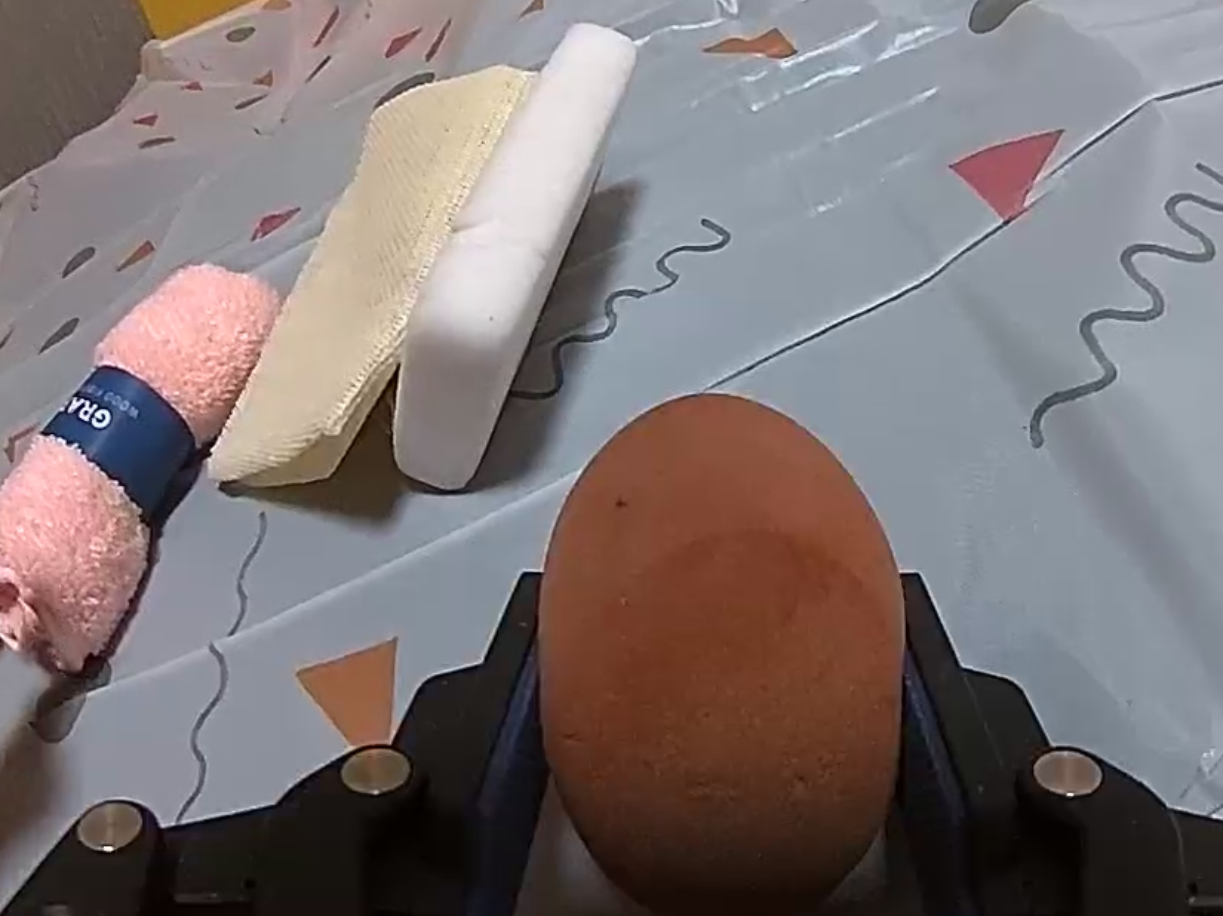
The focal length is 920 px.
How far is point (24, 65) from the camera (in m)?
0.793
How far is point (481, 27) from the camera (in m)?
0.340
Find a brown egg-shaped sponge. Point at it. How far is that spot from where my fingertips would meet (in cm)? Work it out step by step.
Where the fingertips would meet: at (723, 609), depth: about 12.9 cm
Brown egg-shaped sponge: at (719, 577), depth: about 9.5 cm
Forward = object depth - fingertip depth = 9.5 - 12.9 = -3.4 cm
Right of the fingertips: about -0.1 cm
Down from the fingertips: about -1.3 cm
Straight-line distance = sqrt(forward^2 + right^2 + down^2) = sqrt((-3.4)^2 + (-0.1)^2 + (-1.3)^2) = 3.6 cm
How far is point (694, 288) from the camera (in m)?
0.199
